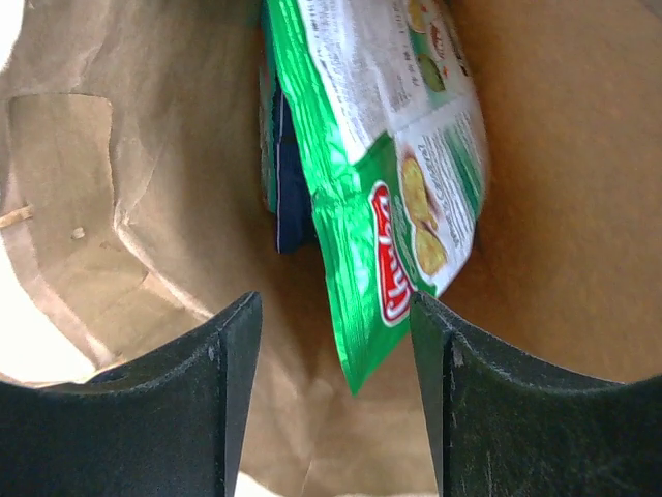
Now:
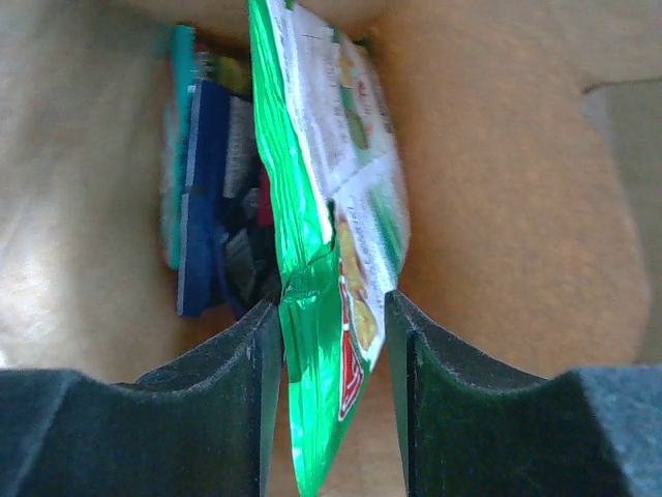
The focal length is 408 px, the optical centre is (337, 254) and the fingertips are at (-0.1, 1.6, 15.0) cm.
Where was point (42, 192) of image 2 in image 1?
[171, 143]
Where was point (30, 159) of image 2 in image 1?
[161, 115]
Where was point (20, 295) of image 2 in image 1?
[160, 222]
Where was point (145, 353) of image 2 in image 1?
[252, 277]
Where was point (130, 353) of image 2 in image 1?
[240, 275]
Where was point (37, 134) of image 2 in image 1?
[165, 93]
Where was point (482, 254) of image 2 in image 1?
[566, 183]
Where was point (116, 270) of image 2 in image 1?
[227, 211]
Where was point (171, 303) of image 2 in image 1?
[272, 242]
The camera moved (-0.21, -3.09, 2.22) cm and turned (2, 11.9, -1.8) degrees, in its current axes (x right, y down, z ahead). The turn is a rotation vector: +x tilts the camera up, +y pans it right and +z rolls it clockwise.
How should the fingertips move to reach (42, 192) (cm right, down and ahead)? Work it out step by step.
In image 1: (171, 143)
Lens distortion: small
With the camera's turn undone = (171, 143) rotated by (-2, -11.9, 1.8) degrees = (68, 139)
Disparity in y = 139 - 192 = -53 px
Pixels from centre = 139 - 254 = -115 px
Depth = (focal length * move down - pixels from centre * move ahead) / disparity = (408 * (-3.09) - (-115) * 2.22) / (-53) = (-1260.72 - (-255.3)) / (-53) = -1005.42 / (-53) = 19.0 cm
Right of the camera ~ -14.0 cm
Down from the camera ~ -2.9 cm
Offset = (right, down, depth) - fingertips = (-14.0, -2.9, 19.0) - (-0.1, 1.6, 15.0) = (-13.9, -4.5, 4.0) cm
Between the fingers? no
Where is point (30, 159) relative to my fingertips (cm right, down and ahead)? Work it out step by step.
In image 1: (161, 115)
Lens distortion: small
With the camera's turn undone = (161, 115) rotated by (-2, -11.9, 1.8) degrees = (57, 108)
Disparity in y = 108 - 159 = -51 px
Pixels from centre = 108 - 254 = -146 px
Depth = (focal length * move down - pixels from centre * move ahead) / disparity = (408 * (-3.09) - (-146) * 2.22) / (-51) = (-1260.72 - (-324.12)) / (-51) = -936.6 / (-51) = 18.4 cm
Right of the camera ~ -14.1 cm
Down from the camera ~ -4.3 cm
Offset = (right, down, depth) - fingertips = (-14.1, -4.3, 18.4) - (-0.1, 1.6, 15.0) = (-14.0, -5.9, 3.4) cm
Between the fingers? no
